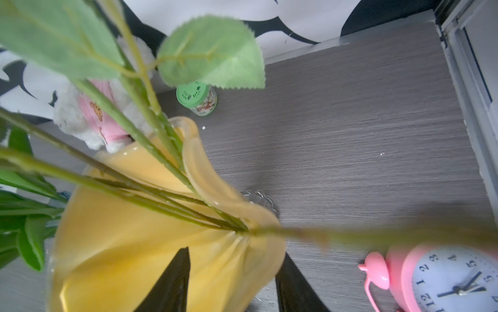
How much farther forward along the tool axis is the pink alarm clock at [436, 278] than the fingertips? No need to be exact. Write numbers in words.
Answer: two inches
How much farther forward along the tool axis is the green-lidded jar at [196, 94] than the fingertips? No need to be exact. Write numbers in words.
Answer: eleven inches
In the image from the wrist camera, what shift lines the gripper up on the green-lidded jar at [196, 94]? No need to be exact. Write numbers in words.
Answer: left: three inches, up: two inches
